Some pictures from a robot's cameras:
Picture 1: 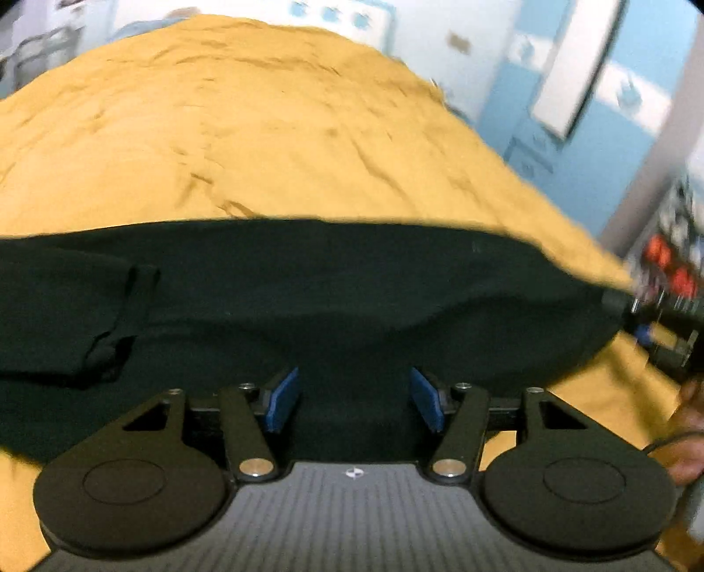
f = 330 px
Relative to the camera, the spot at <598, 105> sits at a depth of 104.2 cm.
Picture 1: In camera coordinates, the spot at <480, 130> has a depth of 198.9 cm.
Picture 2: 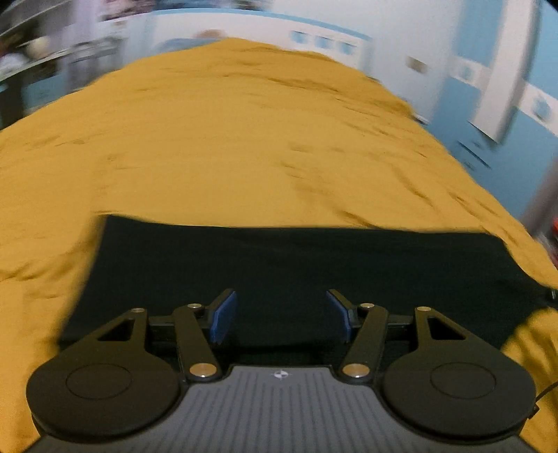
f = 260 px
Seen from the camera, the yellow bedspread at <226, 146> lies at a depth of 46.2 cm.
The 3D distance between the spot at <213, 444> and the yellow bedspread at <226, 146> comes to 48.1 cm.
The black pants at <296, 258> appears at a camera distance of 28.2 cm.
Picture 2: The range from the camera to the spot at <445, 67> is 157.3 cm.
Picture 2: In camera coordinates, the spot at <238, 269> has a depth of 25.6 cm.
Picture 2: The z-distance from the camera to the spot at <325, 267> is 27.7 cm.
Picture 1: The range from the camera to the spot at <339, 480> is 6.1 cm.
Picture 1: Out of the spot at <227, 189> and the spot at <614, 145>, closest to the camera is the spot at <227, 189>.
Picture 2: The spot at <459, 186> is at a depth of 58.2 cm.
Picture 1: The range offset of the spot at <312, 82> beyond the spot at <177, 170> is 50.7 cm.
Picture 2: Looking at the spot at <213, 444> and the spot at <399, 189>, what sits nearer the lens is the spot at <213, 444>.
